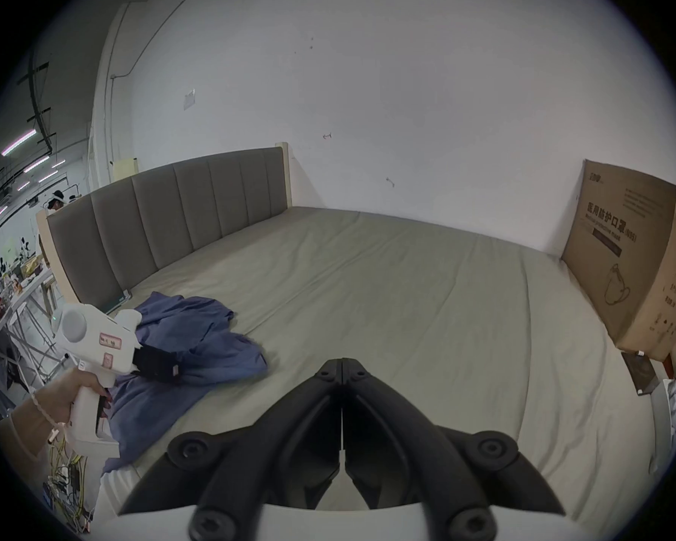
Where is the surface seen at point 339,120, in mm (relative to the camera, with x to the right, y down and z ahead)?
(5, -727, 878)

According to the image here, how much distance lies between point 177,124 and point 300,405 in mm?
2463

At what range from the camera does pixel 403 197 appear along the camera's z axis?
0.932 meters

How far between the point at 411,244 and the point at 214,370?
730mm

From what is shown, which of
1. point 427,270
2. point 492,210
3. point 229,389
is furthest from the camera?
point 492,210

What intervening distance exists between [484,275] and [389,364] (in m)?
0.452

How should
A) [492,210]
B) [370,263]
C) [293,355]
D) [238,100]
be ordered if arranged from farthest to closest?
[238,100]
[492,210]
[370,263]
[293,355]

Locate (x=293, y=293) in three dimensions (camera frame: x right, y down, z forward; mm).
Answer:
(-115, 58, 536)

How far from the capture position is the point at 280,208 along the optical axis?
1123 millimetres

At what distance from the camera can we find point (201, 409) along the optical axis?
25.3 cm

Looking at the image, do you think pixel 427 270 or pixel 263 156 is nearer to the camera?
pixel 427 270

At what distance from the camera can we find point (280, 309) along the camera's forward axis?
48.0 centimetres

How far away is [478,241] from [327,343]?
79.3cm

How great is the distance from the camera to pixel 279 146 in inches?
42.16

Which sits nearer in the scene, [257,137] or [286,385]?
[286,385]

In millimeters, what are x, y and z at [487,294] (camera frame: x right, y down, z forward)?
(397, 63, 479)

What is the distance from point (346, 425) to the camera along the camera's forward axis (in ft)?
0.275

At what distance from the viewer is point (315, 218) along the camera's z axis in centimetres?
108.6

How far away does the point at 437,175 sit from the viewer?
81.4cm

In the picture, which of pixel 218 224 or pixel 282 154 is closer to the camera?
pixel 218 224

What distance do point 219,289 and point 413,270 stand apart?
57.1cm

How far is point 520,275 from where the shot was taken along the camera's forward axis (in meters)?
0.544

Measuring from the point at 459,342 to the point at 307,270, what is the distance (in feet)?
1.469
